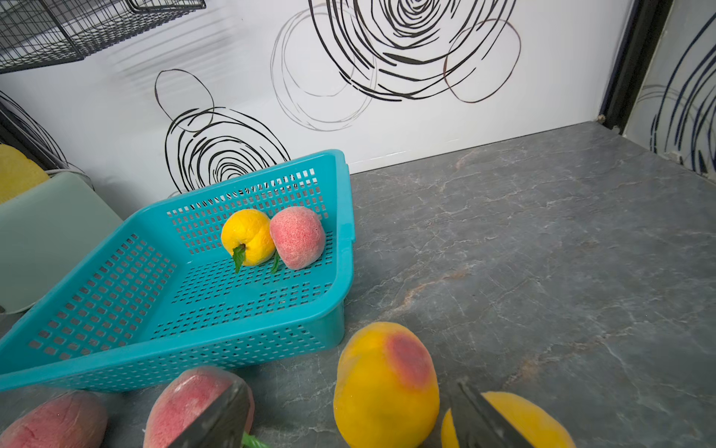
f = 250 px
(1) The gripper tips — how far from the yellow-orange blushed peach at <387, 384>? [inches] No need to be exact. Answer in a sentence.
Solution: The gap from the gripper tips to the yellow-orange blushed peach at <387, 384> is around 3in.
